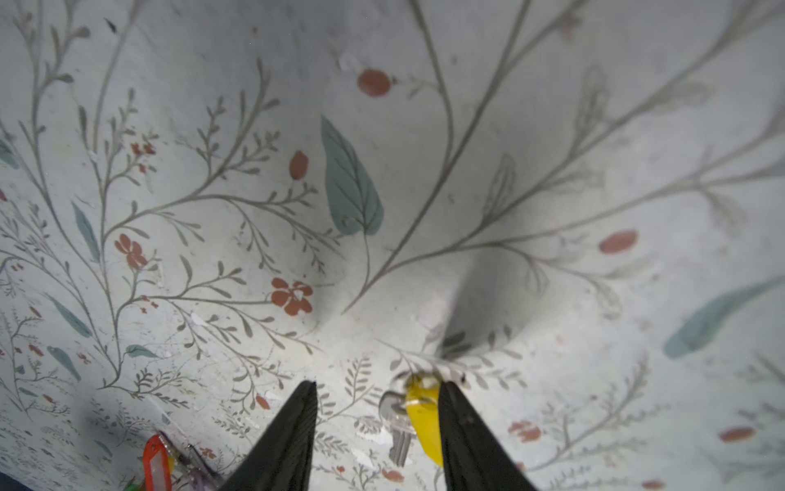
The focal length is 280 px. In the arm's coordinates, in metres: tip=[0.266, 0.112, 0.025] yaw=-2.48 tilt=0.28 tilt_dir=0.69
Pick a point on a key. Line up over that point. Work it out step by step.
Key: pixel (393, 415)
Spot straight below the gripper: (387, 355)
Gap right in the image ~ 0.004 m
Gap up in the image ~ -0.035 m
Image right, in the arm's axes = (cos(yaw), sin(yaw)) = (cos(-2.48), sin(-2.48)) = (-0.789, -0.614)
Image up, in the arm's axes = (-sin(yaw), cos(yaw)) = (0.614, -0.789)
Move = gap right * image right + gap up * image up = 0.004 * (-0.789, -0.614) + (-0.035) * (0.614, -0.789) = (-0.025, 0.025) m
Goal = tip + move = (0.266, 0.112) + (-0.025, 0.025) = (0.241, 0.137) m
Length of the move = sqrt((-0.025)**2 + 0.025**2) = 0.035 m
Lined up before moving (within 0.02 m)? 0.035 >= 0.02, so no
